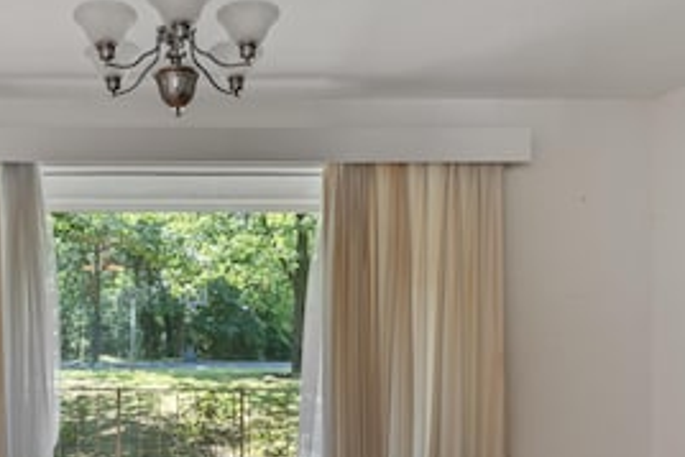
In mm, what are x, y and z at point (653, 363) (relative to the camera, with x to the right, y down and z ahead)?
(1789, 851, 4718)

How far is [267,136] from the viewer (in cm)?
432

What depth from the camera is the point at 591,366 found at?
4.65 meters

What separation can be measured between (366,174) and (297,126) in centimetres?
50

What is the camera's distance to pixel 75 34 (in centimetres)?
323

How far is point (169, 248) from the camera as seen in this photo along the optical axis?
440 centimetres

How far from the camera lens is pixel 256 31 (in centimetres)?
238

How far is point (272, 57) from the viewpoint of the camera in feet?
12.3

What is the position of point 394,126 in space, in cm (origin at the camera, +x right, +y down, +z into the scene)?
(26, -58, 449)

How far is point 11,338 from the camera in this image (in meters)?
3.82

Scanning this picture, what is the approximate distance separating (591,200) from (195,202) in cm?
239

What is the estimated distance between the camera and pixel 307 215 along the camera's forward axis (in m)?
4.56

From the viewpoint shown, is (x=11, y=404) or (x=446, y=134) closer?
(x=11, y=404)

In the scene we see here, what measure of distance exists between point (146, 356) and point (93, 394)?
420mm

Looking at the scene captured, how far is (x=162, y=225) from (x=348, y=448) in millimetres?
1777

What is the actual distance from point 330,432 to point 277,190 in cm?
152

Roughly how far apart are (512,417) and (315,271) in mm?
1482

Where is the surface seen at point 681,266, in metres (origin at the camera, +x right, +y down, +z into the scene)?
(1.83, 0.26, 4.56)

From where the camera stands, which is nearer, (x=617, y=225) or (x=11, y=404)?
(x=11, y=404)

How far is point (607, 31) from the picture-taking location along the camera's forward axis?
3776 mm
